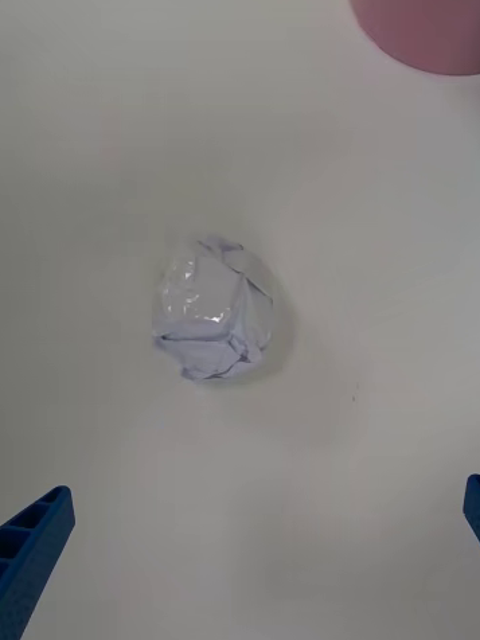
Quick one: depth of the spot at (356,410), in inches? Maybe 12.4in.
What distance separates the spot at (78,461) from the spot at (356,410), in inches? They're about 6.6in apart.
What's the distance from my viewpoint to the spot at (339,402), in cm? 31.6cm from the camera.
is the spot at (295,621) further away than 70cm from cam no
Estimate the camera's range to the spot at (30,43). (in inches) Close to 15.6in.
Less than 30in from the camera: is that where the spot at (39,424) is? yes
